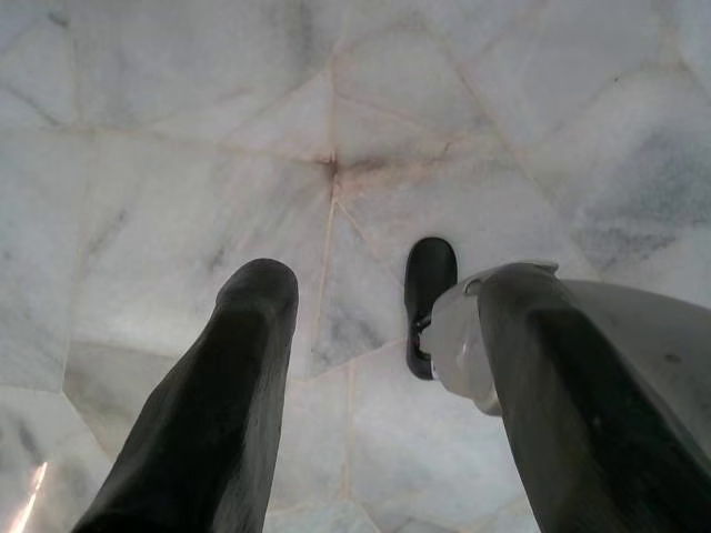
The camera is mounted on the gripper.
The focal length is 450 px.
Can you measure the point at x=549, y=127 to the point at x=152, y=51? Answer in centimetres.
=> 55.8 centimetres
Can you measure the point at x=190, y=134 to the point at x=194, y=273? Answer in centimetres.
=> 19.6 centimetres
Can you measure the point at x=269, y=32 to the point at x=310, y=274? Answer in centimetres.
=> 33.9 centimetres
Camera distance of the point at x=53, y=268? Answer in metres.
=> 0.648 metres
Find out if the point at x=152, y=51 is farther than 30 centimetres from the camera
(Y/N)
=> Y
